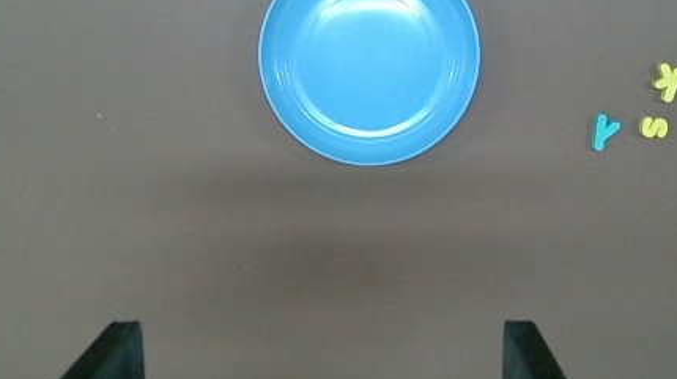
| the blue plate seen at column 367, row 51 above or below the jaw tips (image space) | Above. |
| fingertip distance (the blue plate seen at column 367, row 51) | 41.2 cm. |
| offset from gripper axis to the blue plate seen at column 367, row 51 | 1.3 cm to the right, 7.6 cm up. |
